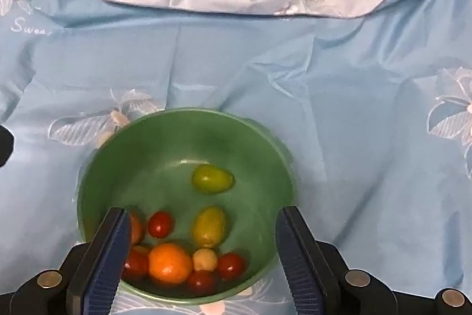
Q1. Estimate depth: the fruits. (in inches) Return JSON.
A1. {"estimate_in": 11.8}

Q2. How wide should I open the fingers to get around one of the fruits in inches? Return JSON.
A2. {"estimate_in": 1.6}

